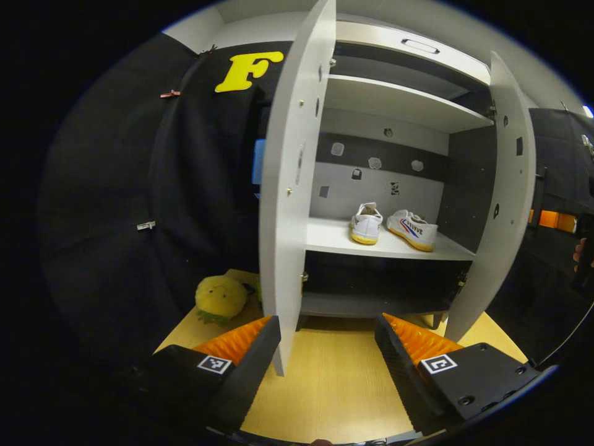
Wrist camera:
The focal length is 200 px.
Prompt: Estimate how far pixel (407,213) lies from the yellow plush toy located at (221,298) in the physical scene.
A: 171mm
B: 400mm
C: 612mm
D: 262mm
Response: C

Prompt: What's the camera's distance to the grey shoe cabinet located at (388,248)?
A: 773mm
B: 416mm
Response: B

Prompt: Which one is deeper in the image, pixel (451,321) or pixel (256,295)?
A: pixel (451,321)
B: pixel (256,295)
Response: B

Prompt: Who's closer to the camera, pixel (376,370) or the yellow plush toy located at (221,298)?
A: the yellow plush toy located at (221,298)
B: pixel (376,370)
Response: B

